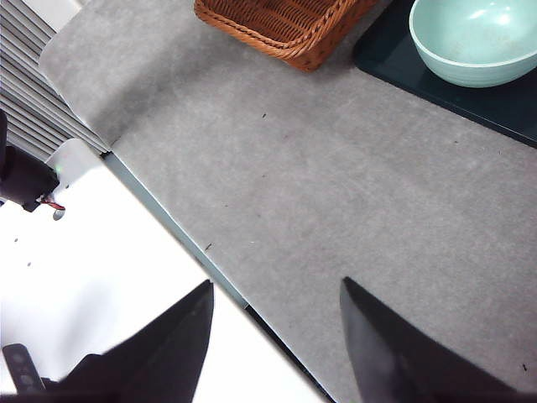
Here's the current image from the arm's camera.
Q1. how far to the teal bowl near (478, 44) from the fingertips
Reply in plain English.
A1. Right now, the teal bowl near (478, 44) is 13.7 in from the gripper tips.

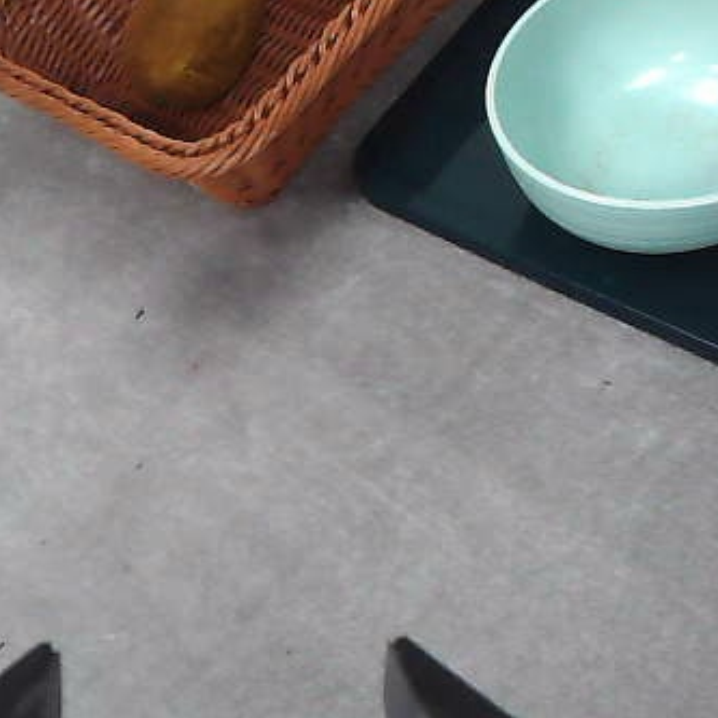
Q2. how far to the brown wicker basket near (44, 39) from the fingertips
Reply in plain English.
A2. Right now, the brown wicker basket near (44, 39) is 17.5 in from the gripper tips.

